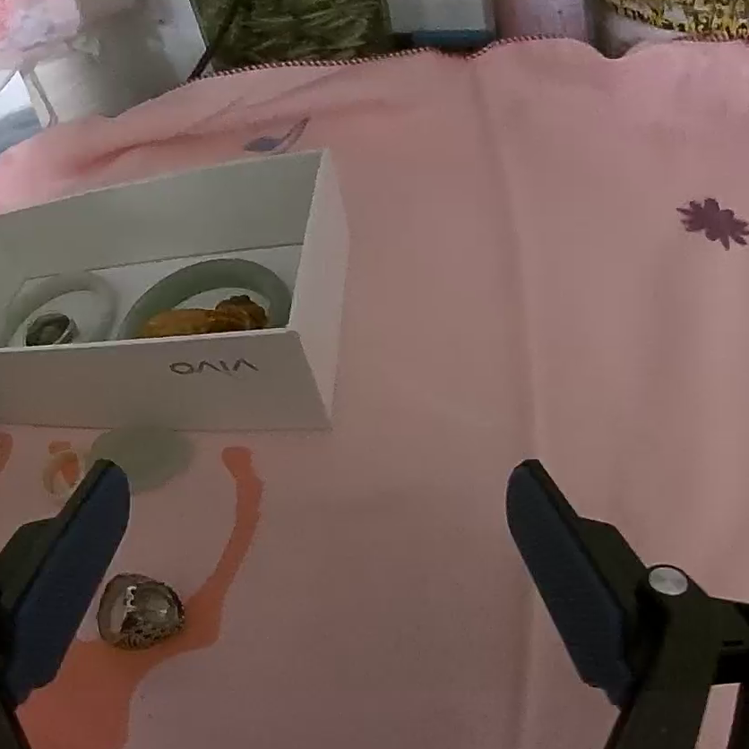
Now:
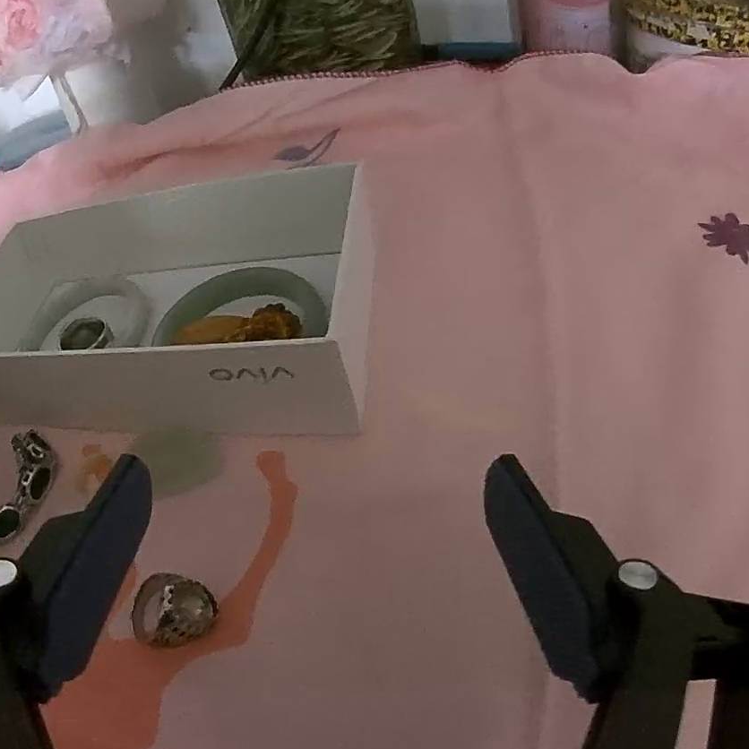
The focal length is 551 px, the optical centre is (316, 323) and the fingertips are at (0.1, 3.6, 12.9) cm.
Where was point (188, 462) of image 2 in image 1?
[152, 459]
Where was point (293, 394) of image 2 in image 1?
[255, 387]
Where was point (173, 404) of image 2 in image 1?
[136, 399]
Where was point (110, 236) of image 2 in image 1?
[77, 231]
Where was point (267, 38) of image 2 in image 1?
[235, 27]
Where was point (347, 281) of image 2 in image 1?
[309, 271]
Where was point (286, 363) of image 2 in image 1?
[247, 355]
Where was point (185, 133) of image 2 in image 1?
[153, 125]
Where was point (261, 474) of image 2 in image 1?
[226, 470]
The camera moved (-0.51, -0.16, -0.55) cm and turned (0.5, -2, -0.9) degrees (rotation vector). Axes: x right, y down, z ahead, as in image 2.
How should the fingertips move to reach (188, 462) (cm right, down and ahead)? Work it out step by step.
In image 1: (152, 459)
Lens distortion: too large to triangulate
Depth by eye ≈ 18.5 cm
Right of the camera ≈ -4.5 cm
Down from the camera ≈ 4.8 cm
Offset = (right, down, depth) − fingertips = (-4.5, 4.8, 18.5) − (0.1, 3.6, 12.9) = (-4.6, 1.2, 5.6) cm
Between the fingers? no
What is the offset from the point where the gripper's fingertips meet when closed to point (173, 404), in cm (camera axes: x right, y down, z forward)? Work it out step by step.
In image 1: (136, 399)
Lens distortion: too large to triangulate
Depth by eye ≈ 18.0 cm
Right of the camera = (x − centre x) × depth ÷ focal length = (173 − 316) × 18.0 ÷ 551 = -4.7 cm
Down from the camera = (y − centre y) × depth ÷ focal length = (404 − 323) × 18.0 ÷ 551 = 2.6 cm
Offset = (right, down, depth) − fingertips = (-4.7, 2.6, 18.0) − (0.1, 3.6, 12.9) = (-4.8, -1.0, 5.1) cm
Between the fingers? no
